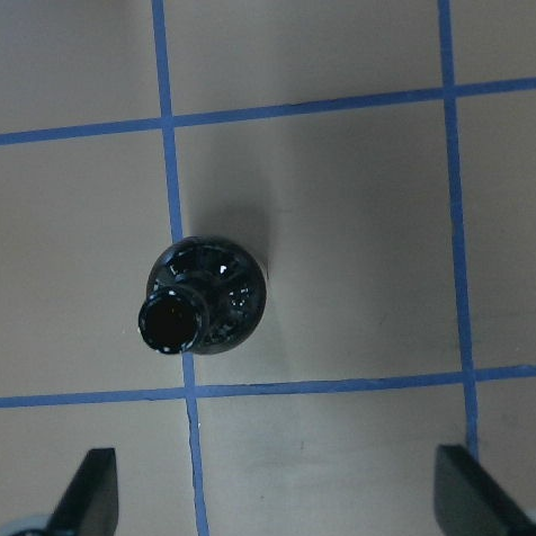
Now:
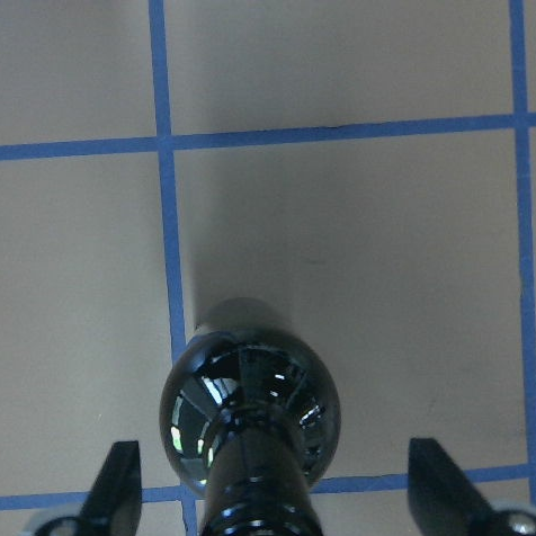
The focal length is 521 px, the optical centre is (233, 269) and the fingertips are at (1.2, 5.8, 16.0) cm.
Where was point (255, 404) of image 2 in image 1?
[201, 272]
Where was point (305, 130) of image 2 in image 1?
[276, 107]
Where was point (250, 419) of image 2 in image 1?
[195, 278]
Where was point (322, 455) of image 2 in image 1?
[247, 318]
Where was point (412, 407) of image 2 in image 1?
[366, 324]
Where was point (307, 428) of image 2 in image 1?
[238, 300]
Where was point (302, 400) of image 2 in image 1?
[237, 282]
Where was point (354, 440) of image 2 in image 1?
[319, 351]
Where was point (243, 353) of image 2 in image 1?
[201, 249]
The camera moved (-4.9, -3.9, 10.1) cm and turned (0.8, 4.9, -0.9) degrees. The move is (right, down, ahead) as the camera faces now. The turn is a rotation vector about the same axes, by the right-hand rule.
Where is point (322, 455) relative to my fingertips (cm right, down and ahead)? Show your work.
In image 1: (247, 318)
Lens distortion: small
Corrected for the turn = (247, 318) rotated by (-0.8, -4.9, 0.9) degrees = (202, 325)
Parallax in y = 325 - 455 = -130 px
Pixels from centre = 325 - 269 = 56 px
Depth = (focal length × move down - pixels from centre × move ahead) / parallax = (521 × (-3.9) - 56 × 10.1) / (-130) = (-2031.9 - 565.6) / (-130) = -2597.5 / (-130) = 20.0 cm
Right of the camera = (x - centre x) × depth / focal length = (322 - 233) × 20.0 / 521 = 3.4 cm
Down from the camera = (y - centre y) × depth / focal length = (455 - 269) × 20.0 / 521 = 7.1 cm
From the fingertips = (right, down, depth) - fingertips = (3.4, 7.1, 20.0) - (1.2, 5.8, 16.0) = (2.2, 1.3, 4.0) cm
Would closing now pinch that exact spot? no
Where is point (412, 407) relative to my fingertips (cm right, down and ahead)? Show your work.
In image 1: (366, 324)
Lens distortion: small
Corrected for the turn = (366, 324) rotated by (-0.8, -4.9, 0.9) degrees = (319, 332)
Parallax in x = 319 - 412 = -93 px
Pixels from centre = 319 - 233 = 86 px
Depth = (focal length × move right - pixels from centre × move ahead) / parallax = (521 × (-4.9) - 86 × 10.1) / (-93) = (-2552.9 - 868.6) / (-93) = -3421.5 / (-93) = 36.8 cm
Right of the camera = (x - centre x) × depth / focal length = (412 - 233) × 36.8 / 521 = 12.6 cm
Down from the camera = (y - centre y) × depth / focal length = (407 - 269) × 36.8 / 521 = 9.7 cm
From the fingertips = (right, down, depth) - fingertips = (12.6, 9.7, 36.8) - (1.2, 5.8, 16.0) = (11.4, 3.9, 20.8) cm
Would closing now pinch that exact spot? no
